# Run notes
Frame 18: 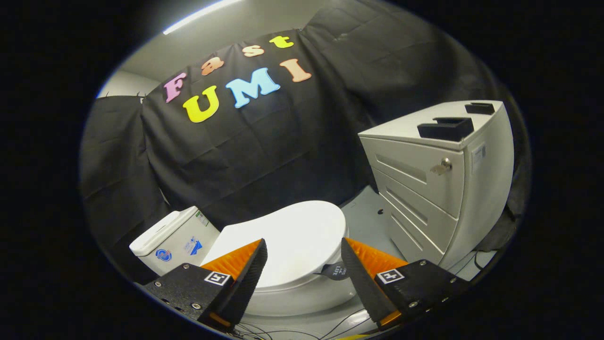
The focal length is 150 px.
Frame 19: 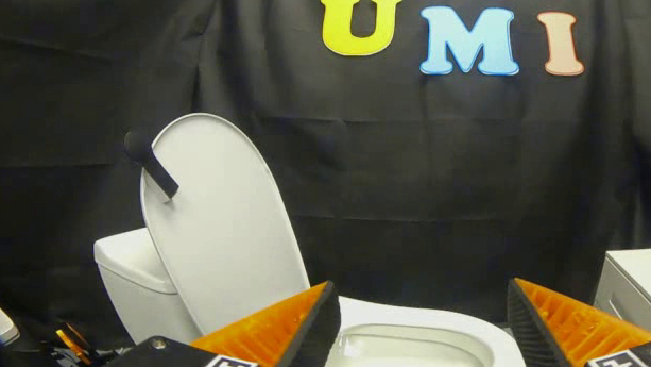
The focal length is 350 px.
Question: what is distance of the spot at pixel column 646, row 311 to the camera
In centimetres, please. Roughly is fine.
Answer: The depth is 32 cm.

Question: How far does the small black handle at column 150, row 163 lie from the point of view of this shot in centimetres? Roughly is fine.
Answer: Roughly 42 cm.

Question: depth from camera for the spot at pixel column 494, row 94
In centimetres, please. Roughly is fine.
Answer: 107 cm or so.

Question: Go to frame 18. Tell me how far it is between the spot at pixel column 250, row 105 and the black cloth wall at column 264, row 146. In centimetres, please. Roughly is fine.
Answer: It's about 37 cm.

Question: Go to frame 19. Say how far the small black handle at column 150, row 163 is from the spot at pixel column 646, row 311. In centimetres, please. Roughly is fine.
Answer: Estimated: 73 cm.

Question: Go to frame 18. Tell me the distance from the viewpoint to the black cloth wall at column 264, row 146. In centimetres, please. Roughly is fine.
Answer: I'd say 101 cm.

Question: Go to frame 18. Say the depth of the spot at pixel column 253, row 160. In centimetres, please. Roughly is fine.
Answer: The spot at pixel column 253, row 160 sits about 100 cm away.

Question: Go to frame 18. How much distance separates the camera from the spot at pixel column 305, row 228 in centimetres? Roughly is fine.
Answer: 36 cm, roughly.

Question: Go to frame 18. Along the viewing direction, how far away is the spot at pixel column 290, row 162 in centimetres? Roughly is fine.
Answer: About 107 cm from the camera.

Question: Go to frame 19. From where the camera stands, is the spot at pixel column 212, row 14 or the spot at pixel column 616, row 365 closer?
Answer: Should be the spot at pixel column 616, row 365.

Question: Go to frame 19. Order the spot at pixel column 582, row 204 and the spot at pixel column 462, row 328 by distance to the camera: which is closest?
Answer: The spot at pixel column 462, row 328 is in front.

